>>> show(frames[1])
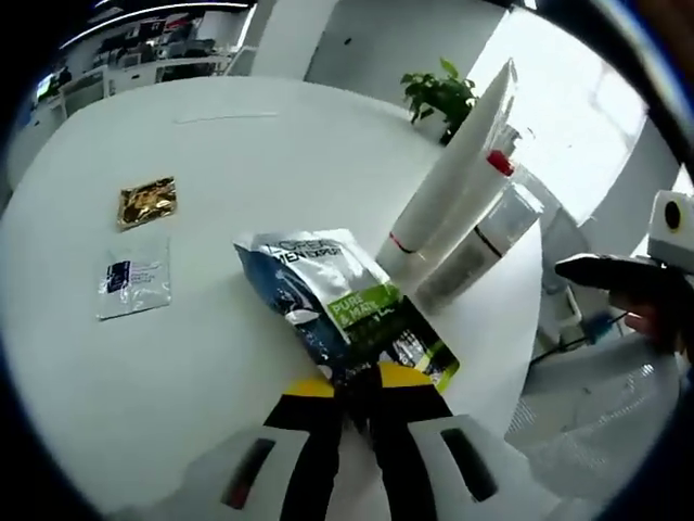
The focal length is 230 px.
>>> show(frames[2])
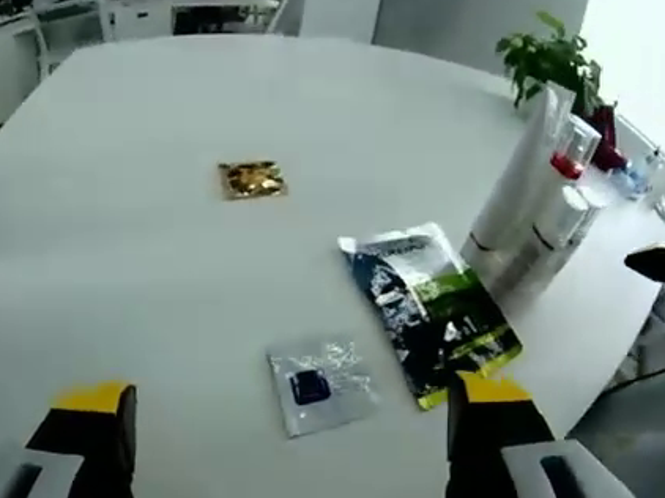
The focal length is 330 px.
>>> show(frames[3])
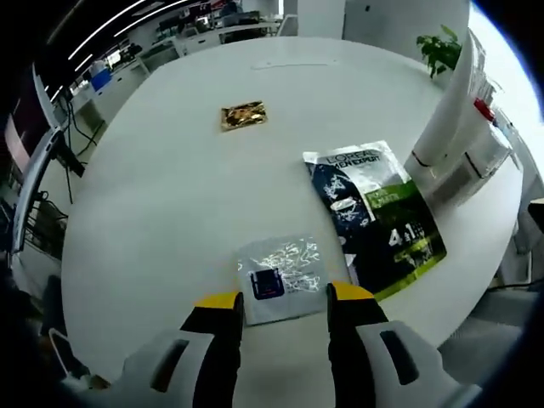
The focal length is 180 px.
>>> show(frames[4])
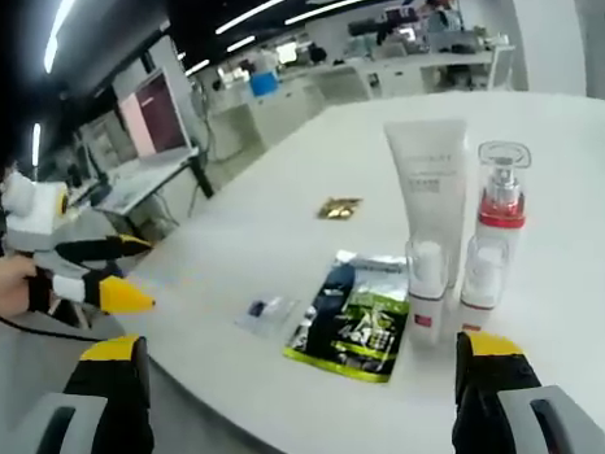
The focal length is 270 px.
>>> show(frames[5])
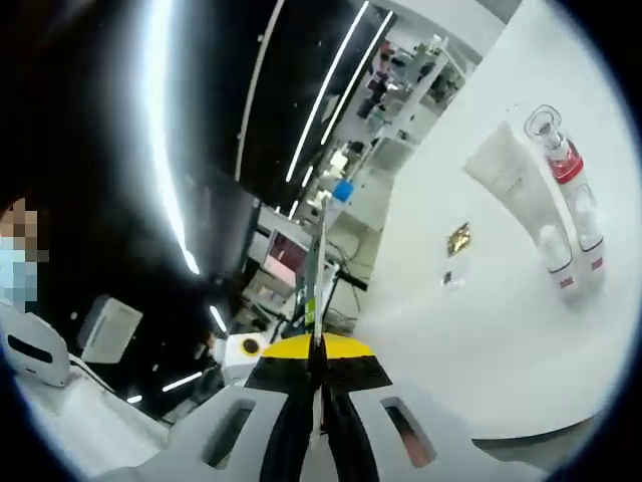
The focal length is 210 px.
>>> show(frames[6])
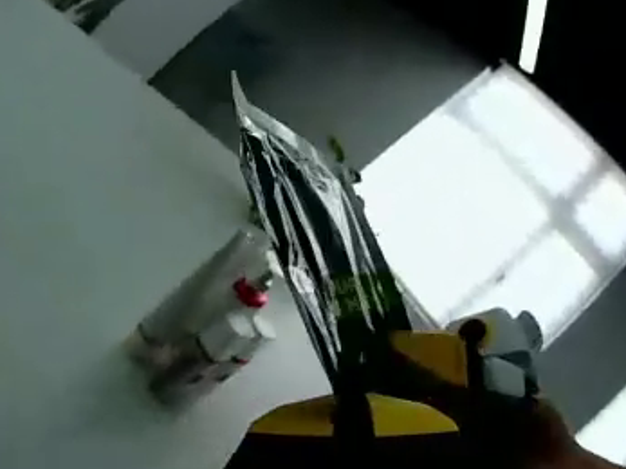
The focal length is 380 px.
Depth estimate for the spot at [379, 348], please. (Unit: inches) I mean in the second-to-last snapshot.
Close to 17.0 in.
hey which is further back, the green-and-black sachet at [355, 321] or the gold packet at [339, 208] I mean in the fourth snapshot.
That would be the gold packet.
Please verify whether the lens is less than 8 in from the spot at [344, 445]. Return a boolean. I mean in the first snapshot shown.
true
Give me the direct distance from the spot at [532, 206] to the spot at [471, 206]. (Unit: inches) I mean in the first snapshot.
My estimate is 2.7 in.
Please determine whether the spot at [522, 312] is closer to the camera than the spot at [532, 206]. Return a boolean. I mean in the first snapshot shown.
false
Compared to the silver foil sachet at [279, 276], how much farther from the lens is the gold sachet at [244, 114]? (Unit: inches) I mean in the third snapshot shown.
Just about 4.0 in.
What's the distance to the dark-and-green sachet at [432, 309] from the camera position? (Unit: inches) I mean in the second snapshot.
The dark-and-green sachet at [432, 309] sits about 10.2 in away.
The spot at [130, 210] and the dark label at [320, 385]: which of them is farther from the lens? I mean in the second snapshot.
The spot at [130, 210] sits farther back.
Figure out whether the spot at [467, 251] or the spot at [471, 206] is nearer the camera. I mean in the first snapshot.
The spot at [467, 251], by the look of it.
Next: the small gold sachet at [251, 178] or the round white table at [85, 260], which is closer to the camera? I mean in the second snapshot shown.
I'd say the round white table.
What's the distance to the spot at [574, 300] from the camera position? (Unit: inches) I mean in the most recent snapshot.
Roughly 82.7 in from the viewpoint.
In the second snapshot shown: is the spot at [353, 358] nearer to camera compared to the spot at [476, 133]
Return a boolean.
true
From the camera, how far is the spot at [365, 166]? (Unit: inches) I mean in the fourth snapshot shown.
22.2 in.
